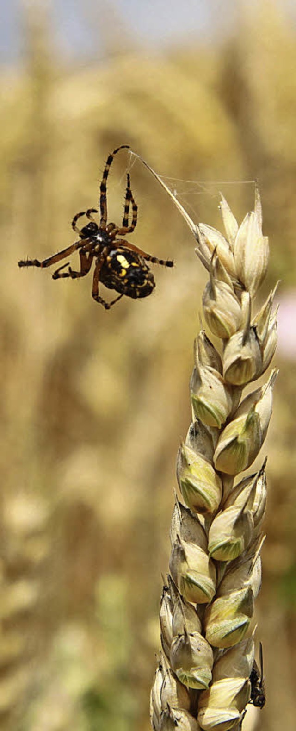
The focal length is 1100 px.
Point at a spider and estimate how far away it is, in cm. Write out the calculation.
Location: (107, 250)
Endpoints: (109, 155), (116, 301)
Size in the image = √((116 − 109)² + (301 − 155)²) = 146 px
Actual size ≈ 2.1 cm
Distance = focal length × actual size ÷ size in the image = 1100 × 2.1 ÷ 146 = 15.8 cm
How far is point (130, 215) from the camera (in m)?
0.168
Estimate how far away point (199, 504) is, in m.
0.100
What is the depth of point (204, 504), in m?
0.100
